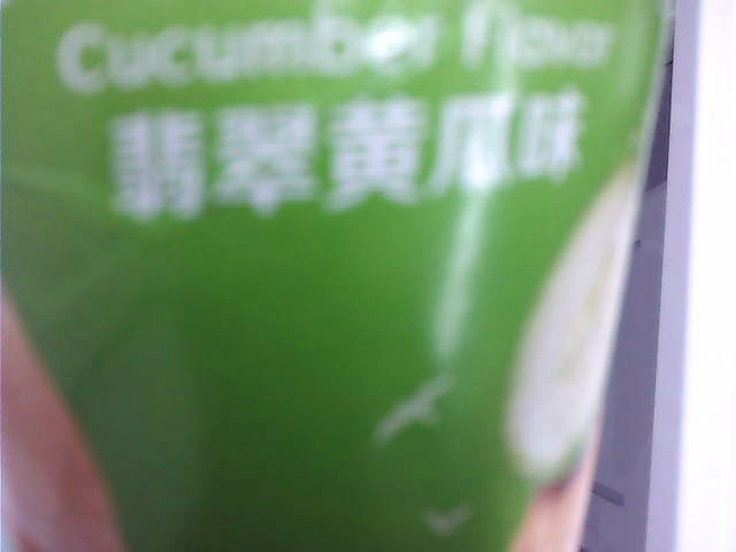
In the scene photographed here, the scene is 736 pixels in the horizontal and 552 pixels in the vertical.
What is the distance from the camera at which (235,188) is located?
5.2cm

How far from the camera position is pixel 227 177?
5.2cm

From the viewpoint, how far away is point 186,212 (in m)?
0.052

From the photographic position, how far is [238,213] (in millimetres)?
52

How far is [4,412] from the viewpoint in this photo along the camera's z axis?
60 millimetres

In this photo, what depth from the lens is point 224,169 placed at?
52 mm
